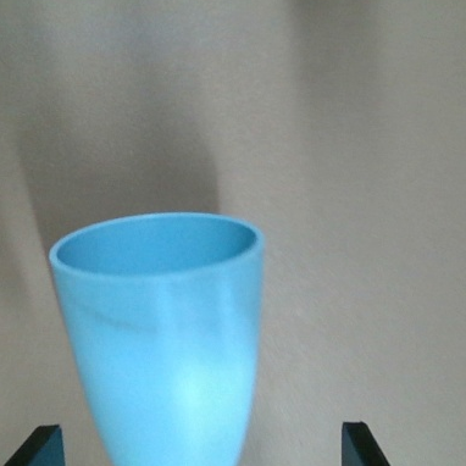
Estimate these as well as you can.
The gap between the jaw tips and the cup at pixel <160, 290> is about 5.7 centimeters.
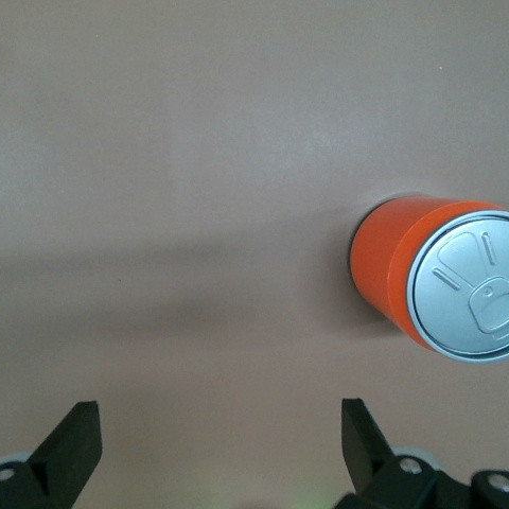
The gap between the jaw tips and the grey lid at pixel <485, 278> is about 37.3 centimeters.
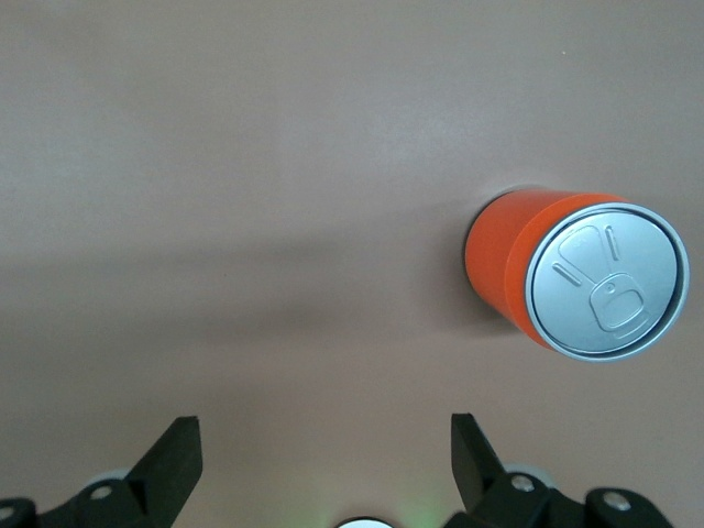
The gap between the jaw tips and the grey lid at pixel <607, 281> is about 37.6 centimeters.
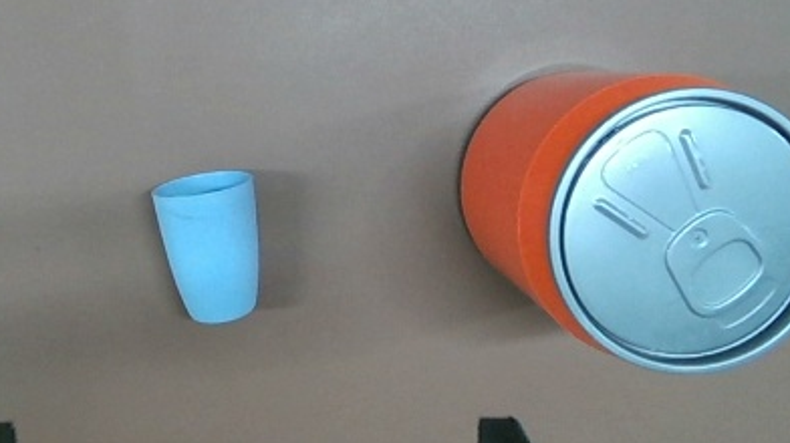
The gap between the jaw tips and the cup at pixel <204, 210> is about 41.9 centimeters.
